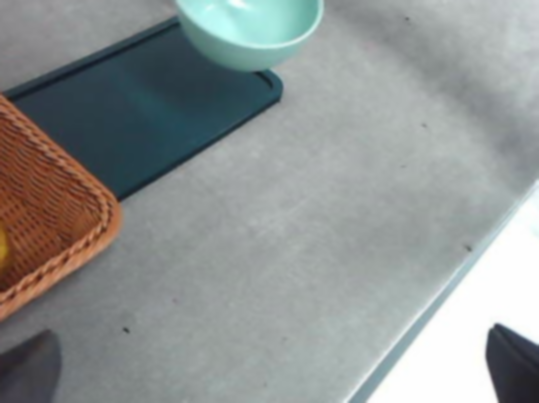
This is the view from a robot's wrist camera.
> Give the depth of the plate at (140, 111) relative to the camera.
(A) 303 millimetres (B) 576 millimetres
B
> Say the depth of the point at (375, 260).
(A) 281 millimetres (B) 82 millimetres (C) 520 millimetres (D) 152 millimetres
C
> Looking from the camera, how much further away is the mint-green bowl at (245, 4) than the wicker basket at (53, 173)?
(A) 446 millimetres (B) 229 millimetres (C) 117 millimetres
C
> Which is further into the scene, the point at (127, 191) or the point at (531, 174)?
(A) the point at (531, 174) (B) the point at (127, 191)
A
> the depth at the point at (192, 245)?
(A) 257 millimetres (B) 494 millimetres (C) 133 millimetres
B
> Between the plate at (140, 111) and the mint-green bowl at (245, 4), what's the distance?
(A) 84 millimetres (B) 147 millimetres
B
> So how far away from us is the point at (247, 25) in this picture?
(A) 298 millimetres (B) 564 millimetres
B
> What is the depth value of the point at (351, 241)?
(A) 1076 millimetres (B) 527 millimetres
B
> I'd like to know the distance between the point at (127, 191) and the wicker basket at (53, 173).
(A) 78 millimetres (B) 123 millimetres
A
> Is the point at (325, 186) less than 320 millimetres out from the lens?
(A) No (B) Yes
A
